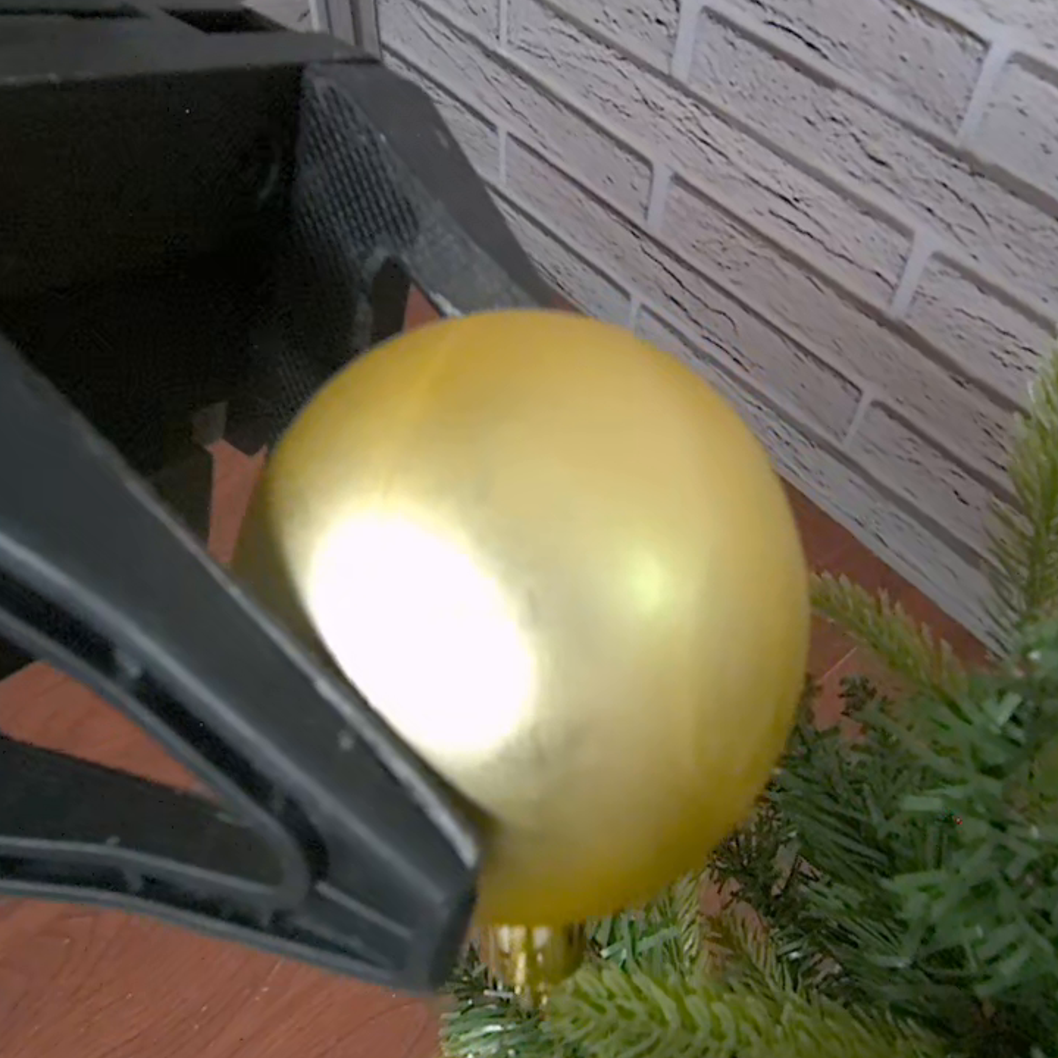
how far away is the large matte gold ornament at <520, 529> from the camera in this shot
8.5 cm
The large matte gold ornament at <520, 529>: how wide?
4.5 cm
